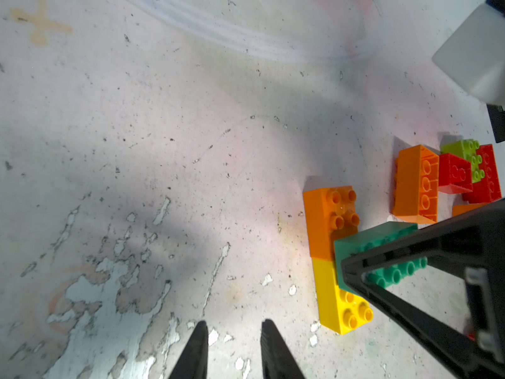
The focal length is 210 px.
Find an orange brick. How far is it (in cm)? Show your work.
Pixel: (331, 216)
Opposite edges: (307, 227), (359, 221)
Apparent size = √((359 − 307)² + (227 − 221)²) = 52 px
True size ≈ 3.7 cm
Depth = focal length × true size ÷ apparent size = 210 × 3.7 ÷ 52 = 14.9 cm
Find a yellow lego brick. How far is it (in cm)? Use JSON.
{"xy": [346, 312], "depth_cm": 14.9}
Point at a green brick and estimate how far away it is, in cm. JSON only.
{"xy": [463, 147], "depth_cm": 23.7}
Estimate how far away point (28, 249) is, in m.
0.10
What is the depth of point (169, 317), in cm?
12.0
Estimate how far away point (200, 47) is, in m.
0.14
